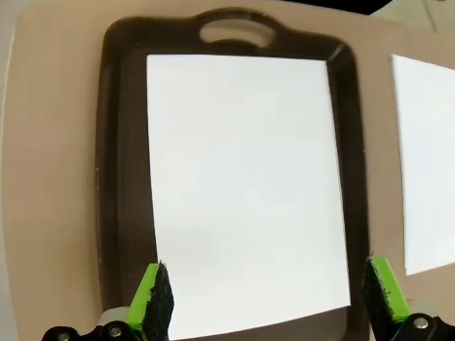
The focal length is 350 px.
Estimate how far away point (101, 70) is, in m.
0.315
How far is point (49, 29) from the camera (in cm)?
32.7
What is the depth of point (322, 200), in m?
0.393
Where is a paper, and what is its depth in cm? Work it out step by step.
Position in the image: (246, 190)
Opposite edges: (234, 57), (258, 327)
Span in pixels = sqrt((258 - 234)**2 + (327 - 57)**2) = 271 px
Real span ~ 29.8 cm
Depth = focal length * real span / span in pixels = 350 * 29.8 / 271 = 38.5 cm
